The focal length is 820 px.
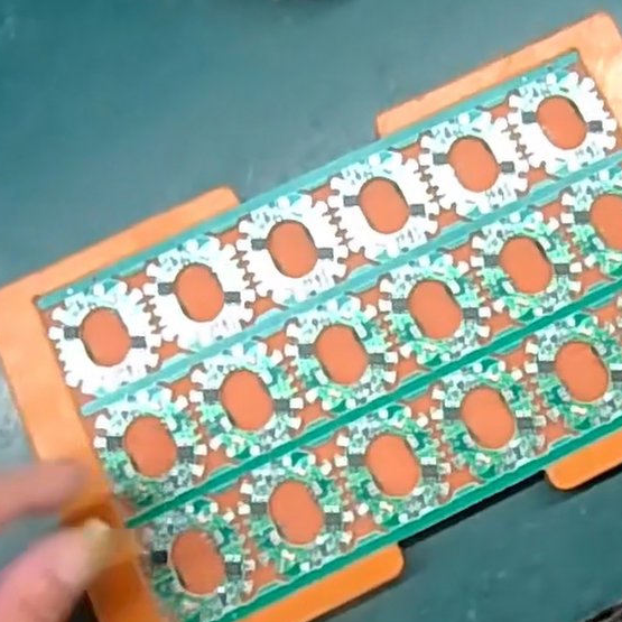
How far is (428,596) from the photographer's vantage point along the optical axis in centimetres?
27.1

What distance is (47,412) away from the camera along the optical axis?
27.9cm

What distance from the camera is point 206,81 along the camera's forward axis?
304 millimetres

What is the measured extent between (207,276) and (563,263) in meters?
0.119

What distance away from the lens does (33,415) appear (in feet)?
0.913

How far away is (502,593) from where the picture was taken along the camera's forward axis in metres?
0.268

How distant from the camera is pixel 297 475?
0.266m

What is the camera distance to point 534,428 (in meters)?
0.258

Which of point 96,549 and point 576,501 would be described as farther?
point 576,501

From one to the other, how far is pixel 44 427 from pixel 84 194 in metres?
0.084

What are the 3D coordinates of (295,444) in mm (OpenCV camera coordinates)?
(-4, 42, 268)

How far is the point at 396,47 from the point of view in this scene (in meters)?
0.297

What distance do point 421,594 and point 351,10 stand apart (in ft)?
0.682

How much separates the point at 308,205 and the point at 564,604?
0.156 m

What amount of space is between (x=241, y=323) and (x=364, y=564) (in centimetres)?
8.6

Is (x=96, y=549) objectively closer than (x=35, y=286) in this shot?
Yes

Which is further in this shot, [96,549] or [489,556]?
[489,556]

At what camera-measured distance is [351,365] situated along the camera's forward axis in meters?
0.269

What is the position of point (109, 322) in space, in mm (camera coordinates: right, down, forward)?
(-66, 3, 282)

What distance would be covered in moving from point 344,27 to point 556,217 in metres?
0.108

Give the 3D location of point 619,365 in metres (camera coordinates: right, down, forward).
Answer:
(0.100, 0.018, 0.257)
